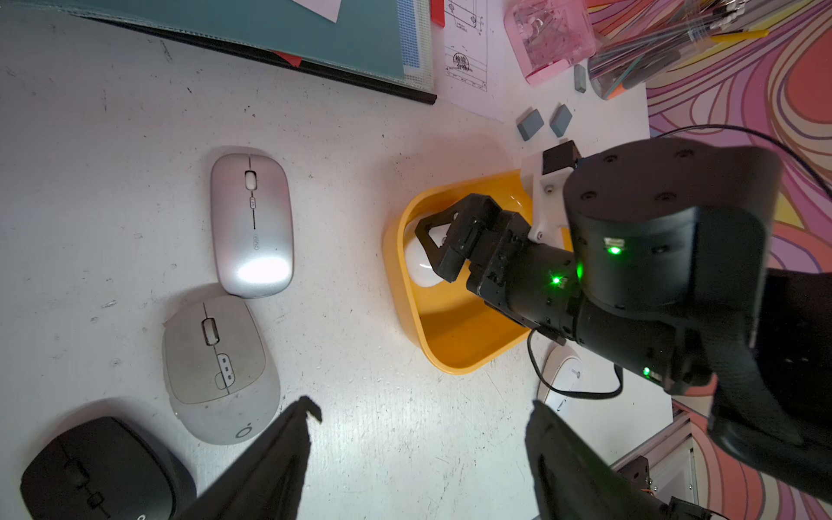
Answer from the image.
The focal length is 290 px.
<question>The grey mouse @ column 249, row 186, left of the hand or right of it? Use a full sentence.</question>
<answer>Relative to my fingers, the grey mouse @ column 249, row 186 is on my left.</answer>
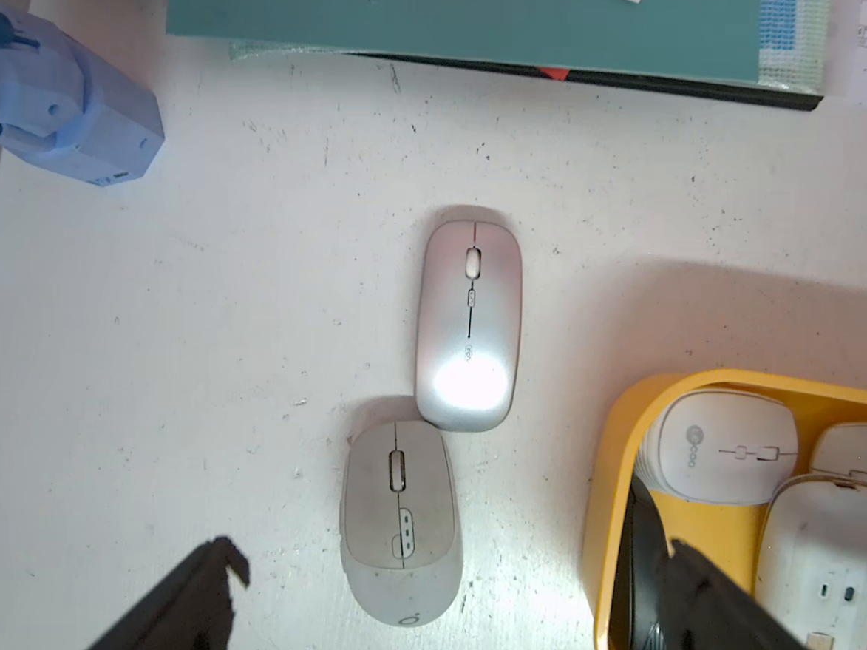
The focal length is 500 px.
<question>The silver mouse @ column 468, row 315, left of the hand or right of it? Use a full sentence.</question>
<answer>Relative to my fingers, the silver mouse @ column 468, row 315 is on my right.</answer>
